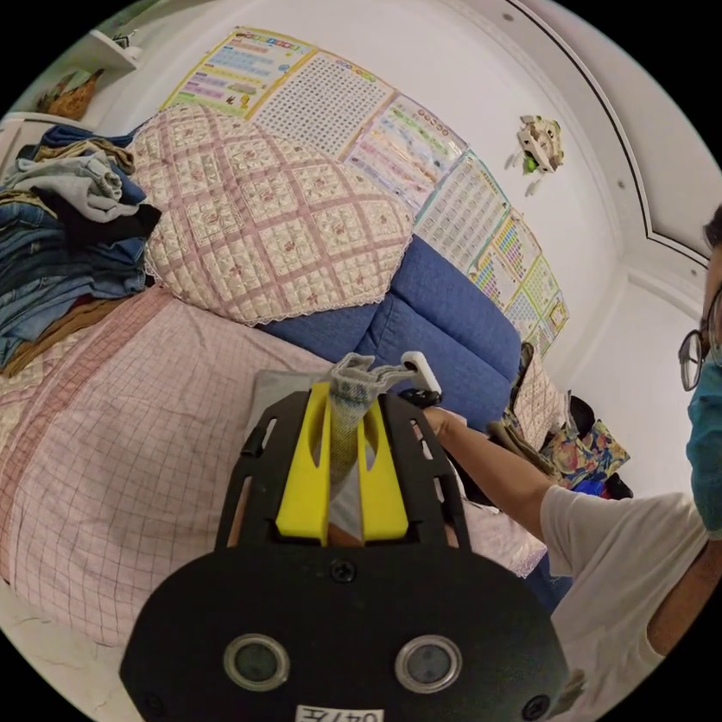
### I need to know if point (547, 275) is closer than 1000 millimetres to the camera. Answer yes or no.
No

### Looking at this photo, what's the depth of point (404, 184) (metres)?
Point (404, 184) sits about 1.514 metres away.

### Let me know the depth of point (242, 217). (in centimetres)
Point (242, 217) sits about 79.6 centimetres away.

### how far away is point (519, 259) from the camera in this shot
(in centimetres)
The camera is 205.0 centimetres from point (519, 259).

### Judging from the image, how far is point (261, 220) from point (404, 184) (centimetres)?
122.7 centimetres or so.

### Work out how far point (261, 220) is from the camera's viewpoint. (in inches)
About 32.6 inches from the camera.

